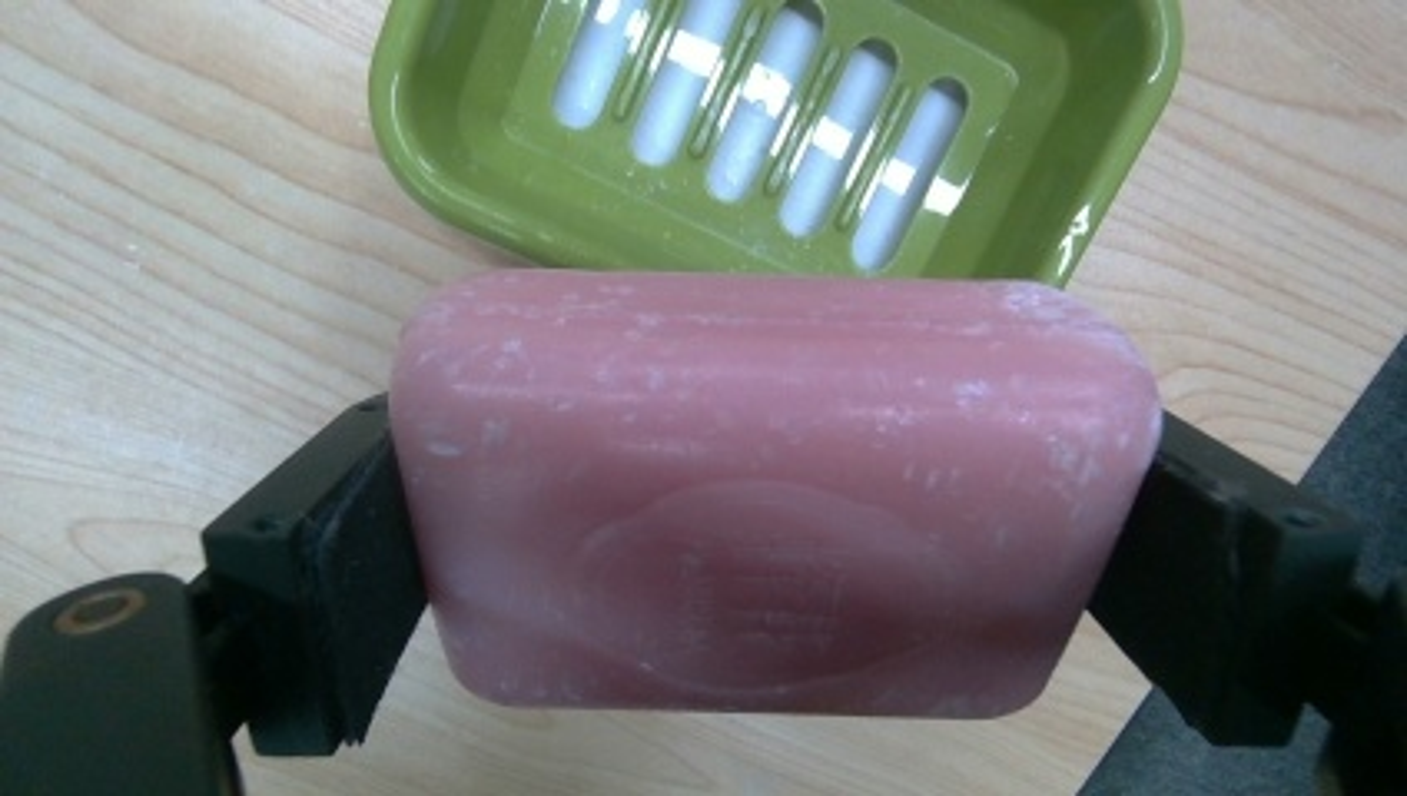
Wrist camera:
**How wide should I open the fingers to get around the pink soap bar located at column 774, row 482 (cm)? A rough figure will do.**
Roughly 5 cm

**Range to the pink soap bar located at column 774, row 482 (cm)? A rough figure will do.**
Roughly 7 cm

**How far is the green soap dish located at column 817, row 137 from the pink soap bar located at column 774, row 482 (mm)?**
Roughly 107 mm

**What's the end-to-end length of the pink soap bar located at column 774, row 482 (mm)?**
Roughly 71 mm

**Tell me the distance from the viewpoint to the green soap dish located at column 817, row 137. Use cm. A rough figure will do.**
Roughly 15 cm

